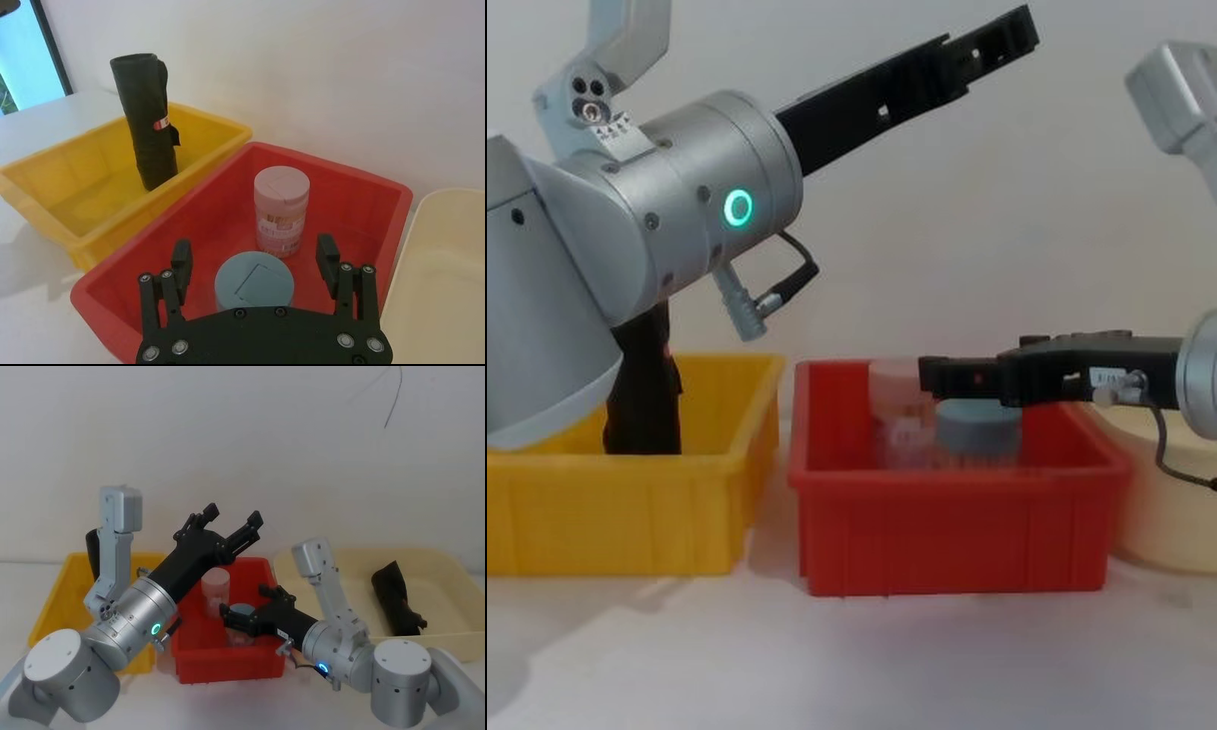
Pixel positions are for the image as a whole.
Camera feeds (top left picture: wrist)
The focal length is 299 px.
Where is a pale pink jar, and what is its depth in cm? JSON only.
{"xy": [283, 208], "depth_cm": 25.0}
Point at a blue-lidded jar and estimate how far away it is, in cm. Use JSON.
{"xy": [253, 280], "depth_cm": 18.4}
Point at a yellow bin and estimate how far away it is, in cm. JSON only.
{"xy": [91, 188], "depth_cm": 38.8}
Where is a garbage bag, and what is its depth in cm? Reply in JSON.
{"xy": [146, 117], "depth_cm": 32.3}
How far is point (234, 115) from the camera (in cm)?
46.6
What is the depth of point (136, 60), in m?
0.296
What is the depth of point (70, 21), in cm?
63.8
